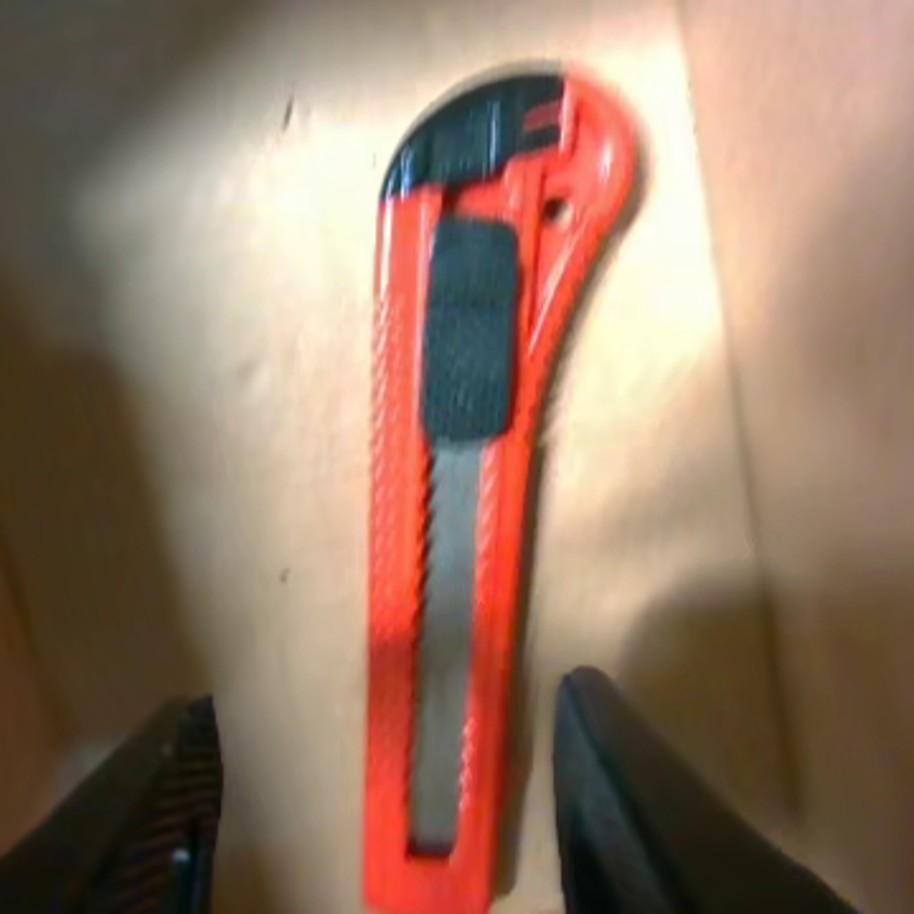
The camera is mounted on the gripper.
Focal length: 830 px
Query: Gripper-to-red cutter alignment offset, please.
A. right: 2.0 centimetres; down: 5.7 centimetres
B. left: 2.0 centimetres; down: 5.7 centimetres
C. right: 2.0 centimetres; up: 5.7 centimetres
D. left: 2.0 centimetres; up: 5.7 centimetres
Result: C
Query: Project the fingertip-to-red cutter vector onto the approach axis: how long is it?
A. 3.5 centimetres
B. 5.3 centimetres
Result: B
